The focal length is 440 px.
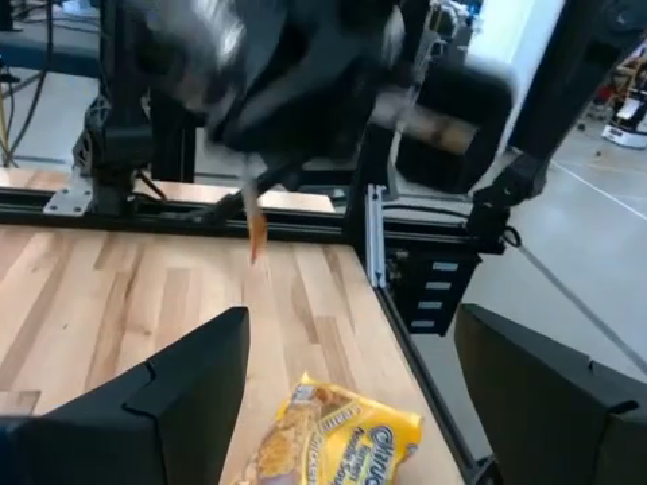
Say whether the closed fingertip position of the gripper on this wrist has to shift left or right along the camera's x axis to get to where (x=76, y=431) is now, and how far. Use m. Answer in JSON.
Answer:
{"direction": "left", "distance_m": 0.032}

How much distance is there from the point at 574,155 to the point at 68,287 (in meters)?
5.994

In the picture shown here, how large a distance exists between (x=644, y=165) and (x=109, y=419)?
6942 mm

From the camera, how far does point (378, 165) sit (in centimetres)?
64.6

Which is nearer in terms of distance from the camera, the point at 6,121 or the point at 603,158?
the point at 6,121

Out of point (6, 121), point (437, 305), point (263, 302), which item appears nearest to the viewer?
point (263, 302)

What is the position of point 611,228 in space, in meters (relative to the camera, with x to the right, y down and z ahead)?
(2.303, -0.113, 3.510)

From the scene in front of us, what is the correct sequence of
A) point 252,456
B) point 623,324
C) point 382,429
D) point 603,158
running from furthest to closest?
point 603,158 → point 623,324 → point 382,429 → point 252,456

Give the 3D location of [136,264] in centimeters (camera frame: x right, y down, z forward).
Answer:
(-24.0, 2.9, 55.3)

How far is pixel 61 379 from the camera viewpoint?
15.24 inches

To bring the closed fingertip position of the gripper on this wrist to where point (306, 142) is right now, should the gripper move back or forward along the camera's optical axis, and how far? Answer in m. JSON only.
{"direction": "forward", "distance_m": 0.079}

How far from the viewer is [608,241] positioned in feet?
10.667

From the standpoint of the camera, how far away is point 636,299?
2583 millimetres

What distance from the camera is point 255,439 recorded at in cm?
37.3

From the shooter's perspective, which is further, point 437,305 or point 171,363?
point 437,305

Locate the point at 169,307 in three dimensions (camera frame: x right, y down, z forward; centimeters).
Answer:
(-17.7, 7.5, 49.6)

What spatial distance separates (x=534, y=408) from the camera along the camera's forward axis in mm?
75

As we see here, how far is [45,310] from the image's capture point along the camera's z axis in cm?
45.4

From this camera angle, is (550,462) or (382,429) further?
(382,429)

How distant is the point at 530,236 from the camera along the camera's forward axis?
3089mm

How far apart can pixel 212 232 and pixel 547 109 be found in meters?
0.526

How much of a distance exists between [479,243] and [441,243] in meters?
0.074

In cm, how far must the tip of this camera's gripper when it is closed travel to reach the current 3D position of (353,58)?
11.7

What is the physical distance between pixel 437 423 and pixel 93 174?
51.5cm

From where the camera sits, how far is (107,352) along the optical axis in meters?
0.423

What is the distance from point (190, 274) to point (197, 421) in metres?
0.510

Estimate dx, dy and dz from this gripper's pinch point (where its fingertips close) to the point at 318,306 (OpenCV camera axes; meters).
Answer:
(-0.014, 0.061, 0.443)
